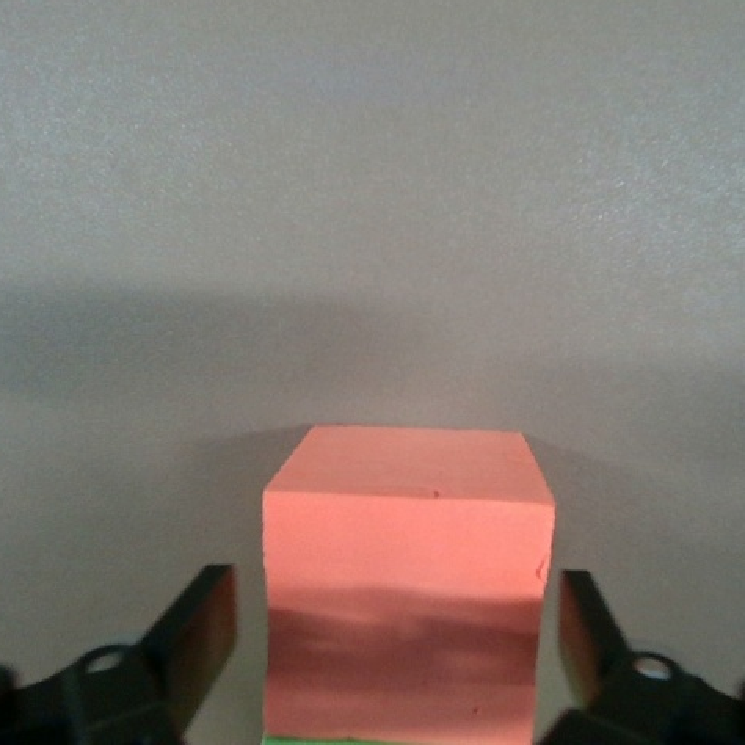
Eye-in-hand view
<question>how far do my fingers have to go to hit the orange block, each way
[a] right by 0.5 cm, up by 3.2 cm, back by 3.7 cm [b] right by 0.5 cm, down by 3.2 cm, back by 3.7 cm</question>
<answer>a</answer>
